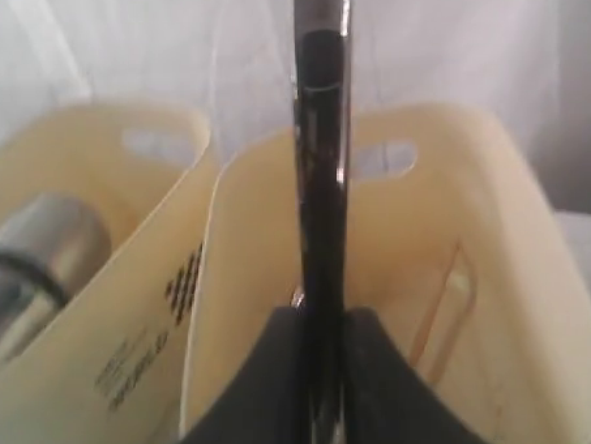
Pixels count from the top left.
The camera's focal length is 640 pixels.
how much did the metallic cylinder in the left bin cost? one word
Unknown
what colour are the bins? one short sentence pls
The bins are a pale yellowish cream.
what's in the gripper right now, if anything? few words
a dark, shiny rod-like object
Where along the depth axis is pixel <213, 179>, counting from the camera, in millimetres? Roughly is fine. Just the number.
433
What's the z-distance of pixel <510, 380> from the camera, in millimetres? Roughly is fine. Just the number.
405
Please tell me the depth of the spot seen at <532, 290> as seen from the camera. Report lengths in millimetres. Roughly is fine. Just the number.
360
